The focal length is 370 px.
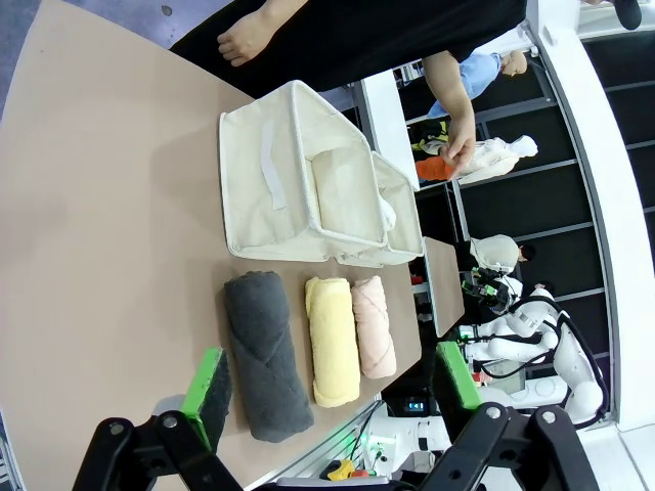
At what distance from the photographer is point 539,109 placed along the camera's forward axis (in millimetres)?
3974

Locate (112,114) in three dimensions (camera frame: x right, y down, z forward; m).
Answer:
(-0.237, -0.151, 0.343)

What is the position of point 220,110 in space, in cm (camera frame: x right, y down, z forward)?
(-15.9, -21.1, 51.6)

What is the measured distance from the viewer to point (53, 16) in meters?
0.266

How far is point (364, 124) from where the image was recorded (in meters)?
1.296

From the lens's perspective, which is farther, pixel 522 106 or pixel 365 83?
pixel 522 106

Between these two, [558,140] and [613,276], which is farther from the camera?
[558,140]

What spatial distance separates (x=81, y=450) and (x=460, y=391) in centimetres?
32.0

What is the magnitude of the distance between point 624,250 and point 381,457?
3921mm

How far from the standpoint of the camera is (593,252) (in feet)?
11.907

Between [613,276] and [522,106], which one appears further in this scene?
[522,106]

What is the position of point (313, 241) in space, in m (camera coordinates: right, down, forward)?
(-0.017, -0.013, 0.501)

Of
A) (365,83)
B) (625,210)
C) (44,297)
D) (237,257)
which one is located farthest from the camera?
(625,210)

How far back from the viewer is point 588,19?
323.9 centimetres

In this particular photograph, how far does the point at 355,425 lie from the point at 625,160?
4383mm

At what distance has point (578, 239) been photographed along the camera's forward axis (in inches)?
147.14

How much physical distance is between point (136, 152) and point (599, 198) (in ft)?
14.879

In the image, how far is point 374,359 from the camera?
0.737 meters

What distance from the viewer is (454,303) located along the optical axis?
260.8 cm

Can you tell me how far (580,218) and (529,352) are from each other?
9.547 ft

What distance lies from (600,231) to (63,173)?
4.722 m

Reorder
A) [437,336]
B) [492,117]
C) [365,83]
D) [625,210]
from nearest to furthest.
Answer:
[365,83], [437,336], [625,210], [492,117]

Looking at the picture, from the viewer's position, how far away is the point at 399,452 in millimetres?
993
